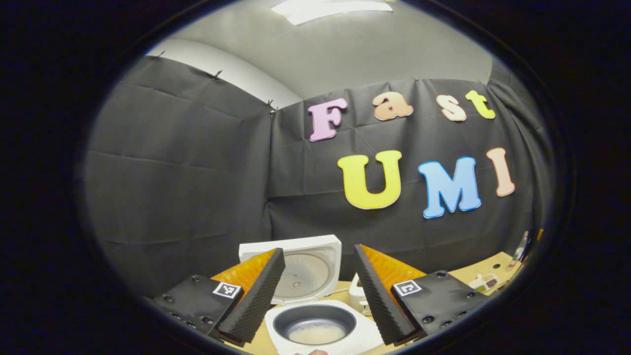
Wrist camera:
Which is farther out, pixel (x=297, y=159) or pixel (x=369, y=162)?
Pixel (x=297, y=159).
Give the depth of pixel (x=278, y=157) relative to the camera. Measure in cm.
Around 115.6 cm.
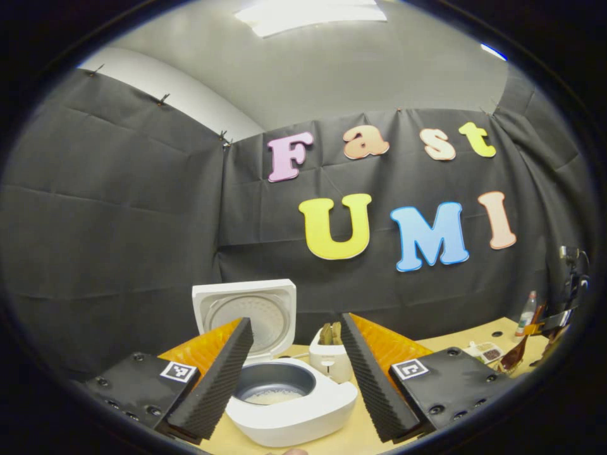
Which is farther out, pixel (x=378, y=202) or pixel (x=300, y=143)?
Pixel (x=300, y=143).
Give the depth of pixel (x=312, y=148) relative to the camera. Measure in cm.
Around 111.3 cm.
